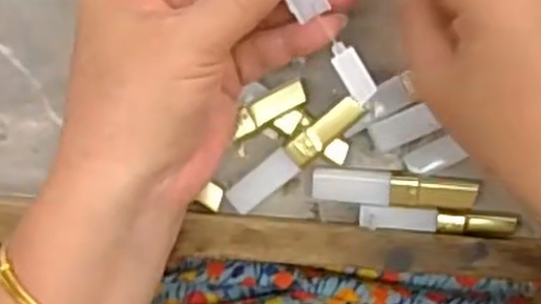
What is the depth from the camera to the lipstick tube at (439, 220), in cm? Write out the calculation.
Edges: (357, 216), (519, 228)
Physical size across the view ~ 7.5 cm
Size in the image = sqrt((519 - 357)**2 + (228 - 216)**2) = 162 px
Focal length ~ 790 px
Distance from the camera = focal length * physical size / size in the image = 790 * 7.5 / 162 = 36.6 cm
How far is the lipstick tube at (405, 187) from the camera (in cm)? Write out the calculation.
Edges: (310, 184), (479, 193)
Physical size across the view ~ 7.8 cm
Size in the image = sqrt((479 - 310)**2 + (193 - 184)**2) = 169 px
Distance from the camera = focal length * physical size / size in the image = 790 * 7.8 / 169 = 36.5 cm
